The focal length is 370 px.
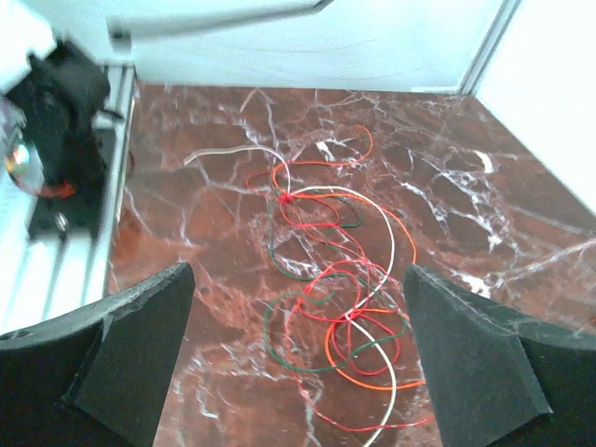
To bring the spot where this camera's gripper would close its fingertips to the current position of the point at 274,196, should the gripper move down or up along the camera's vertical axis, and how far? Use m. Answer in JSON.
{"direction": "up", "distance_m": 0.058}

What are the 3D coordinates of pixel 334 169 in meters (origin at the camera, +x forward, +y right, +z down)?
(0.545, 0.051, -0.085)

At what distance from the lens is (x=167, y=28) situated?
2.056ft

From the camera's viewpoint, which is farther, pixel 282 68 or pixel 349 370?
pixel 282 68

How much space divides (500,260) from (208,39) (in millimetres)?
600

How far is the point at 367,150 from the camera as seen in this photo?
0.593 m

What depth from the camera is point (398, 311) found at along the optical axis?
0.392 m

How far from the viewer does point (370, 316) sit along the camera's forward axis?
0.383 m

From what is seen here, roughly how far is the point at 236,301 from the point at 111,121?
354 mm

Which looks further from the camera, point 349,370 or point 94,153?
point 94,153

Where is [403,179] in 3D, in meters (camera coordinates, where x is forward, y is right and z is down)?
(0.555, 0.157, -0.071)

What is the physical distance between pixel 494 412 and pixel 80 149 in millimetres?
444

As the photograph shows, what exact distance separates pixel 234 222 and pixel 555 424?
402 millimetres

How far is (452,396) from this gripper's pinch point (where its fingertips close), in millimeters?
74

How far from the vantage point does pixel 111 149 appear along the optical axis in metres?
0.492

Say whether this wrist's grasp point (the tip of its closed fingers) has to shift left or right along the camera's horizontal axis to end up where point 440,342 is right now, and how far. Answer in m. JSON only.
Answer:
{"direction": "right", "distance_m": 0.047}

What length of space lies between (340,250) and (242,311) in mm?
141

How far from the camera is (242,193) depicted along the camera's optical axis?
0.480 meters

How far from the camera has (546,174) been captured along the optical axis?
627 millimetres

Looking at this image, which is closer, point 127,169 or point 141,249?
point 141,249

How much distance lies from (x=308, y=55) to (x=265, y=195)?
0.382 meters

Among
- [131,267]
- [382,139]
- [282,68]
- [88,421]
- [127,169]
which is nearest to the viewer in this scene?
[88,421]

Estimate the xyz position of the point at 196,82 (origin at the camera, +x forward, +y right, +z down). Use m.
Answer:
(0.706, -0.201, -0.279)

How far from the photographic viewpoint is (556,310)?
42.6cm

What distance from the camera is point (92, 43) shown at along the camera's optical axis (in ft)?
2.040

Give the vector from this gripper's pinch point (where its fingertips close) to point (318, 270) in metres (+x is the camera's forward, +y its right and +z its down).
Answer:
(0.264, 0.025, 0.032)

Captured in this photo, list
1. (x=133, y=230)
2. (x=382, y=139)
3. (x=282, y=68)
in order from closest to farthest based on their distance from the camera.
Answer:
(x=133, y=230), (x=382, y=139), (x=282, y=68)
